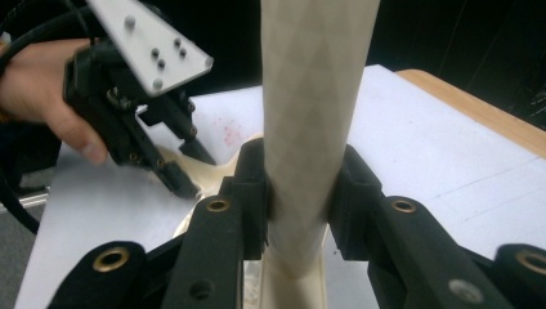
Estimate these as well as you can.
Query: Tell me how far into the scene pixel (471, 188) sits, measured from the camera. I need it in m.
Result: 0.270 metres.
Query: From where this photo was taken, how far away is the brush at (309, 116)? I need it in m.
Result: 0.066 metres.
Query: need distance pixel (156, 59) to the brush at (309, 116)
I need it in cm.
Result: 14.0 centimetres.
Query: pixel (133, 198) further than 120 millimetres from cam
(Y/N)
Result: Y.
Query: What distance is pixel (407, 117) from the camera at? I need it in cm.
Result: 36.8 centimetres.
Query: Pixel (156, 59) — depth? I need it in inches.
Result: 6.7 inches.
